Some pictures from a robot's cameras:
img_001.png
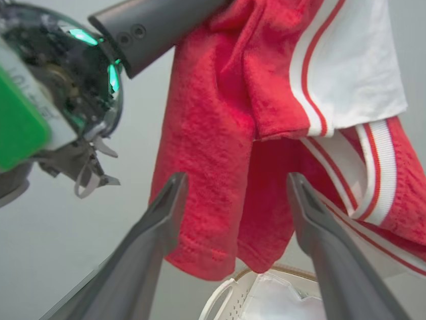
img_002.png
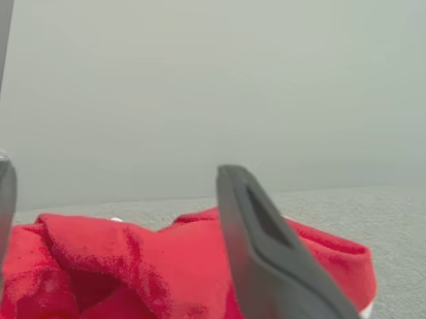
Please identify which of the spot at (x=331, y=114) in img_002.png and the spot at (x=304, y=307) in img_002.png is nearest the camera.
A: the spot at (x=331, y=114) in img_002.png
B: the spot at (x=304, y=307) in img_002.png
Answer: B
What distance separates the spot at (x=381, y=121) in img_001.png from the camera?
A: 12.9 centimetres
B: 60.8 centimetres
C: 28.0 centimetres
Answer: A
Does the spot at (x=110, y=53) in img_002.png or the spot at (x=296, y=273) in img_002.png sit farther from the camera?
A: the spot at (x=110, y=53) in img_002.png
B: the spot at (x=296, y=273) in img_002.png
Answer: A
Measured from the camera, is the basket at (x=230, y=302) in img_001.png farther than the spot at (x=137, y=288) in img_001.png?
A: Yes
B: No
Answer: A
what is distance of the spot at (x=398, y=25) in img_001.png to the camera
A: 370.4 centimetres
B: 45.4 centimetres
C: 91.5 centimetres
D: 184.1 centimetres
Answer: B
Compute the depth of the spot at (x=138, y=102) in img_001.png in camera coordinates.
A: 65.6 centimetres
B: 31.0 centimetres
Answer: A
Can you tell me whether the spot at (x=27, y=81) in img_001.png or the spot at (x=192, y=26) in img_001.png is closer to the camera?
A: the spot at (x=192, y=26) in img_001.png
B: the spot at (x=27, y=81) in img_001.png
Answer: B
